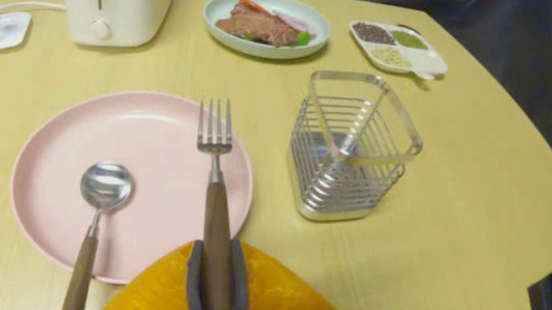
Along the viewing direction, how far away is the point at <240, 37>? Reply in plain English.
It's roughly 0.457 metres from the lens.
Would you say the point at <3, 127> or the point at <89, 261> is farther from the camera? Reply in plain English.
It would be the point at <3, 127>.
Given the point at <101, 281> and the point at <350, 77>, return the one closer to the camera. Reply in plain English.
Looks like the point at <101, 281>.
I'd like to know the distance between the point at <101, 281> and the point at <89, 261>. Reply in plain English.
Straight line: 0.023 metres.
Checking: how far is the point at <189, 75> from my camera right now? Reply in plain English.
The point at <189, 75> sits about 0.410 metres away.
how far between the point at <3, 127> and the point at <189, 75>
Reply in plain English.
0.242 metres
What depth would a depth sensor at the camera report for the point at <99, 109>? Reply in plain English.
I'd say 0.306 metres.
